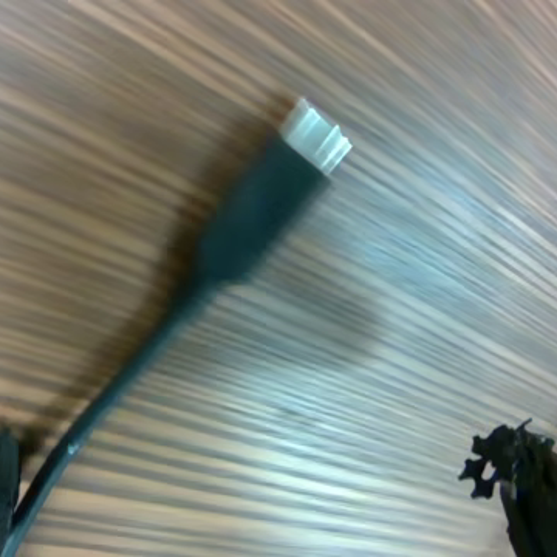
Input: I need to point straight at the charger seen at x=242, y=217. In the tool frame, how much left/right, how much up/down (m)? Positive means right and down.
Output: [-0.003, -0.045]
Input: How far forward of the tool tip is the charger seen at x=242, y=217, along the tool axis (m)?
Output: 0.010
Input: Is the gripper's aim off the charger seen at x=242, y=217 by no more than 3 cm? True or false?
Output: False.
